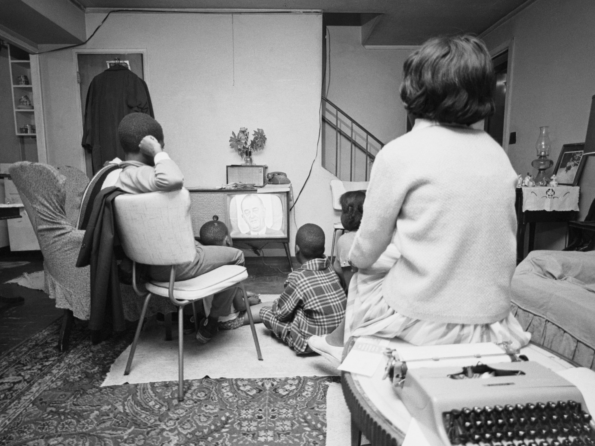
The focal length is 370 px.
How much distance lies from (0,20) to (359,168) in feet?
14.7

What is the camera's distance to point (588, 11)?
10.4ft

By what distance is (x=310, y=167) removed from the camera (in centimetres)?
429

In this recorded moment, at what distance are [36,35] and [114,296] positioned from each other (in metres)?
3.72

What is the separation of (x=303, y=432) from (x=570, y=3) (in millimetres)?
4203

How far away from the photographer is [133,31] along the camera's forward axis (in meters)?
4.11

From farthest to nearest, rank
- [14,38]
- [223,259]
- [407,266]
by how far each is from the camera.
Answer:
[14,38], [223,259], [407,266]

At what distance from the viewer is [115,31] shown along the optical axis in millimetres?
4123

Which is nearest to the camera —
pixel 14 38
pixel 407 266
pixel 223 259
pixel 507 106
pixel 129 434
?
pixel 407 266

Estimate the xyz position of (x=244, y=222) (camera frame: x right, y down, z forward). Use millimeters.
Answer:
(-538, -4, 3746)

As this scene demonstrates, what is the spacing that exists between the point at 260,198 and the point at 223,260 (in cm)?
186

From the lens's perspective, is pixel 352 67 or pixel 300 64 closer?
pixel 300 64

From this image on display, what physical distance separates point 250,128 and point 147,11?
5.60ft

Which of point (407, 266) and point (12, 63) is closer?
point (407, 266)

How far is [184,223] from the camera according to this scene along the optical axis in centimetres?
155

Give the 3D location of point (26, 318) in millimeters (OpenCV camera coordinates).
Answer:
(-1848, 654, 2475)

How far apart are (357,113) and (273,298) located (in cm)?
362

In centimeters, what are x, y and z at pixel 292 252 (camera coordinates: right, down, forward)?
(-6, 35, 441)

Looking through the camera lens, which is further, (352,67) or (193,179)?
(352,67)

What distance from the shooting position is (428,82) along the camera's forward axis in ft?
2.66

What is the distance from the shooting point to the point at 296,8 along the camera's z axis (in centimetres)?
411

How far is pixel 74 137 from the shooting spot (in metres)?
4.24

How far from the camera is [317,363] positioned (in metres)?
1.83
